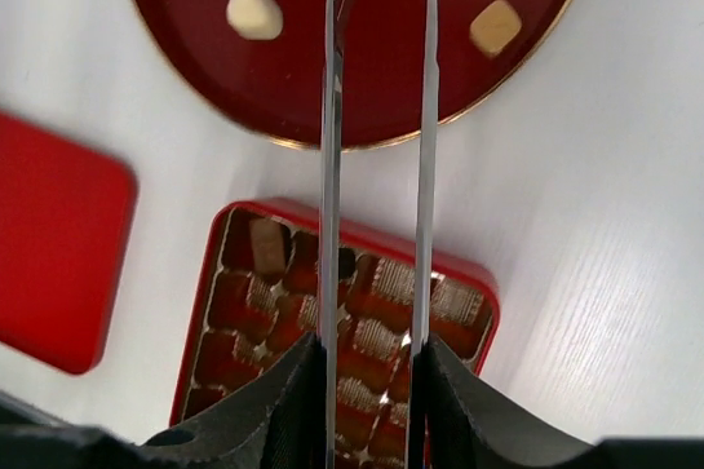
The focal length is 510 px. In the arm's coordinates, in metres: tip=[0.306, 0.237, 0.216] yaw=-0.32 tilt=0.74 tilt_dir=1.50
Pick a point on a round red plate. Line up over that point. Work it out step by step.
Round red plate: pixel (265, 84)
Spot straight below the gripper: (434, 267)
Error right in the image ≈ -0.121 m
Error up in the image ≈ 0.115 m
Image right, in the arm's axes = (cos(yaw), sin(yaw)) = (cos(-0.32), sin(-0.32)) = (0.949, -0.315)
Image up, in the arm's axes = (-sin(yaw), cos(yaw)) = (0.315, 0.949)
Move = error right × image right + error up × image up = -0.121 × (0.949, -0.315) + 0.115 × (0.315, 0.949) = (-0.079, 0.147) m
Goal = tip + move = (0.306, 0.237) + (-0.079, 0.147) = (0.227, 0.384) m
Length of the move = √((-0.079)² + 0.147²) = 0.167 m
Lined up to begin with (within 0.02 m)? 0.167 ≥ 0.02, so no
